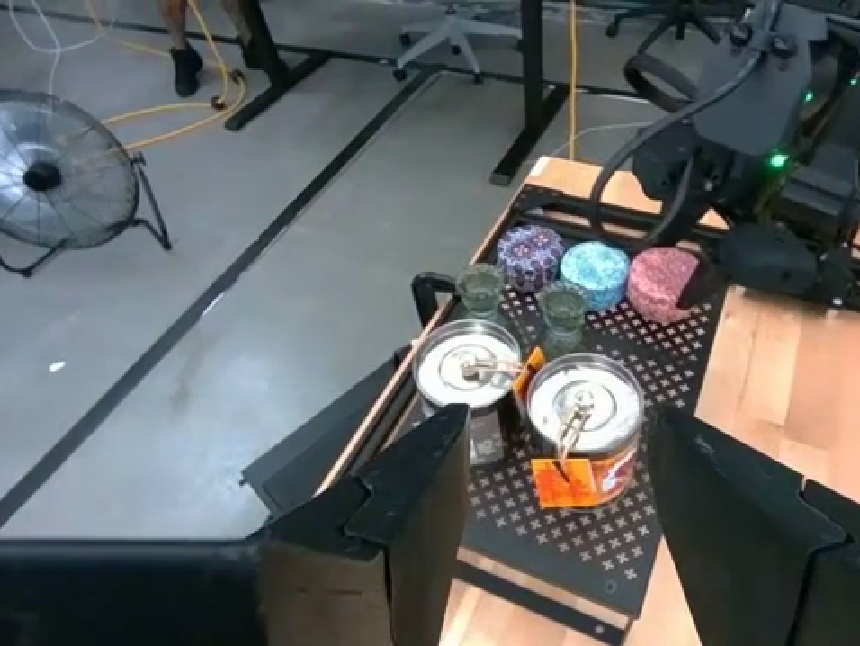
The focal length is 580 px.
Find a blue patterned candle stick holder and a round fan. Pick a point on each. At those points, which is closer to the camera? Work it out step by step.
Blue patterned candle stick holder: at (596, 265), depth ~ 52.7 cm
Round fan: at (44, 171), depth ~ 192.1 cm
Compare the depths: 52.7 < 192.1
Closer: blue patterned candle stick holder
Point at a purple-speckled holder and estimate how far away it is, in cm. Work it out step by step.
Pixel: (531, 249)
Opposite edges: (531, 225), (531, 292)
Size in pixels = 292 - 225 = 67 px
Real size ~ 6.7 cm
Distance = focal length * real size / size in pixels = 580 * 6.7 / 67 = 58.0 cm
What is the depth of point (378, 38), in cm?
318.6
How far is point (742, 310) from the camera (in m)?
0.709
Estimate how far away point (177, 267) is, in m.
2.069
